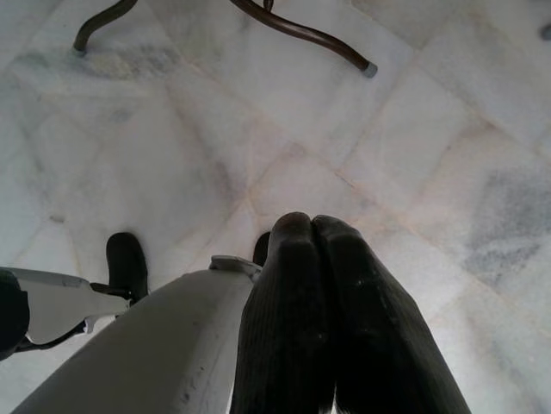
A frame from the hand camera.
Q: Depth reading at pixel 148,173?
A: 703 millimeters
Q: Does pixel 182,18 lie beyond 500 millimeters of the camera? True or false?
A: true
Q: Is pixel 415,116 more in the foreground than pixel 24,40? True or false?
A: true
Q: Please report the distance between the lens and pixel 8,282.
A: 348 millimeters
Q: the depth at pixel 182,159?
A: 698 millimeters
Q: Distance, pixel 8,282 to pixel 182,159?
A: 398 millimeters
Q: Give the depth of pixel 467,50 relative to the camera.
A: 670 millimeters
